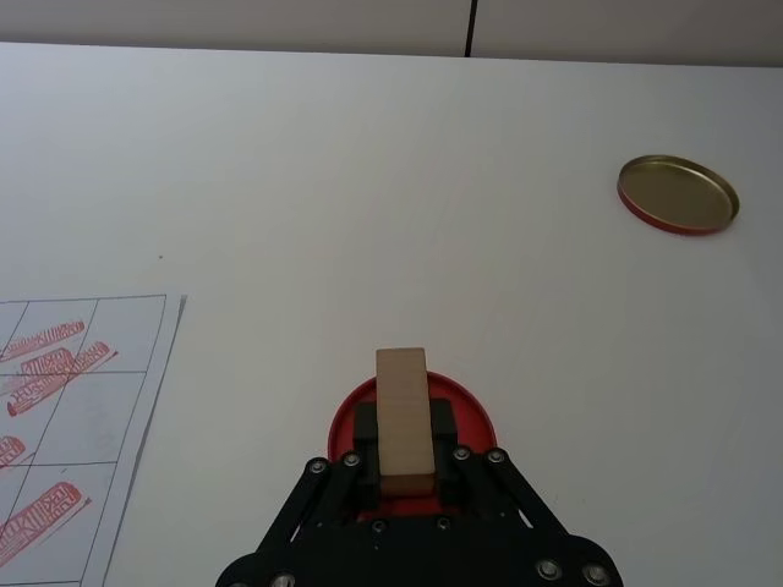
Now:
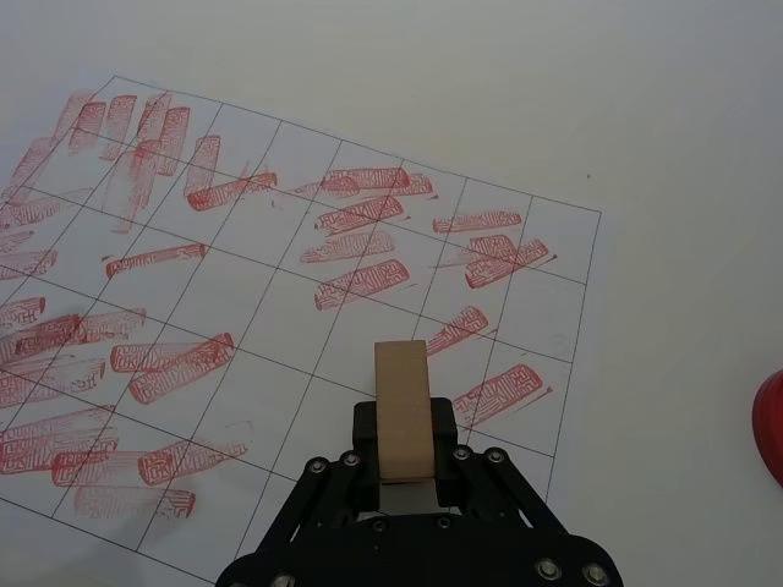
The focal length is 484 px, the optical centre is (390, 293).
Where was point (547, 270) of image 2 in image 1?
[105, 370]
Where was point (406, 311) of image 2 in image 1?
out of view
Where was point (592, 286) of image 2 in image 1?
[152, 372]
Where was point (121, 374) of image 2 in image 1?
out of view
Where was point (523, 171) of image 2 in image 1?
[92, 279]
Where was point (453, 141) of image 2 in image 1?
[20, 270]
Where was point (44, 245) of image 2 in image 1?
out of view
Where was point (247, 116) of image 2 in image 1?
out of view
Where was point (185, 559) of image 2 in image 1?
out of view
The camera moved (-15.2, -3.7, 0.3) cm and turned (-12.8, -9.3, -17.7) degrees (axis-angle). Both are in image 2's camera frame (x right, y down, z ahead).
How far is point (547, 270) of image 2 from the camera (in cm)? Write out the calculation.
Match in image 1: (105, 370)
Lens distortion: small
Without the rotation = (105, 370) rotated by (12.8, 9.3, 17.7) degrees = (207, 188)
Shift in x = 207 - 547 = -340 px
Pixels from centre = 207 - 390 = -183 px
Depth = (focal length * move right - pixels from centre * move ahead) / shift = (484 * (-15.2) - (-183) * 0.3) / (-340) = (-7356.8 - (-54.9)) / (-340) = -7301.9 / (-340) = 21.5 cm
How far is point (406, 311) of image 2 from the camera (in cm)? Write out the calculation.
Match in image 1: out of view, so can't triangulate
Depth by eye ~ 20.3 cm
